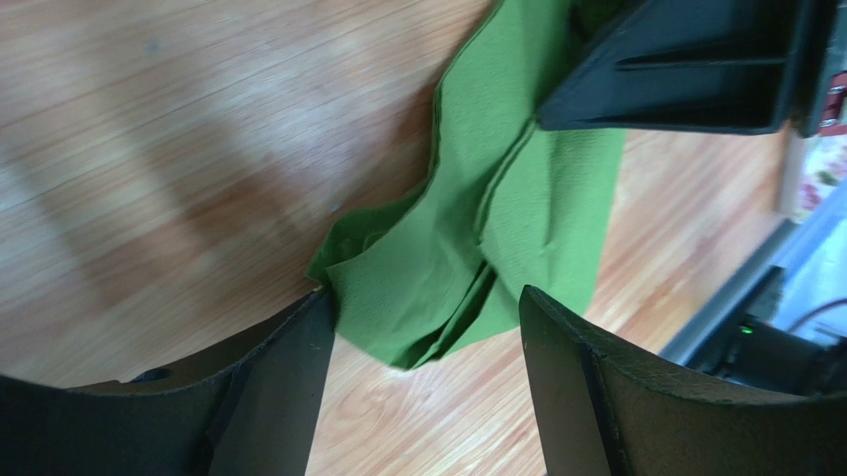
> Report the depth value at the thin grass-green paper napkin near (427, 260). Reply in plain English.
The thin grass-green paper napkin appears at a camera distance of 158 millimetres.
